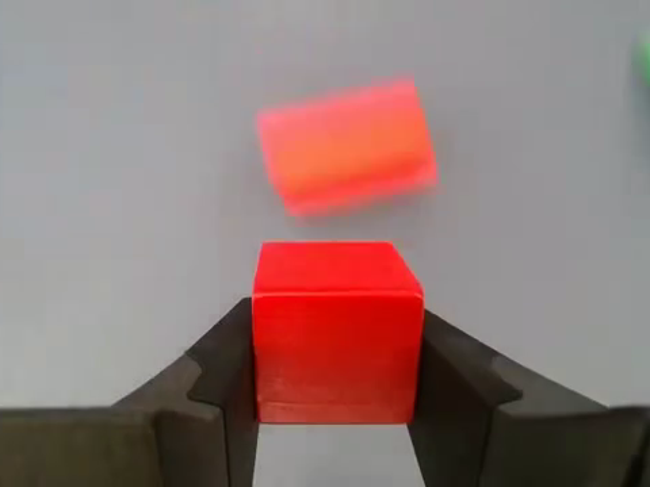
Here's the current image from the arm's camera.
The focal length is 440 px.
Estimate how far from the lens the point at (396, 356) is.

8.4 cm

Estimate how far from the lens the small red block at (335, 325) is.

8.1 cm

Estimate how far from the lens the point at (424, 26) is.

20.1 cm

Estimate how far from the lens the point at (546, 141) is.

19.9 cm

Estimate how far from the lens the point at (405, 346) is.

8.4 cm

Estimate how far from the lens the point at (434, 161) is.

19.9 cm

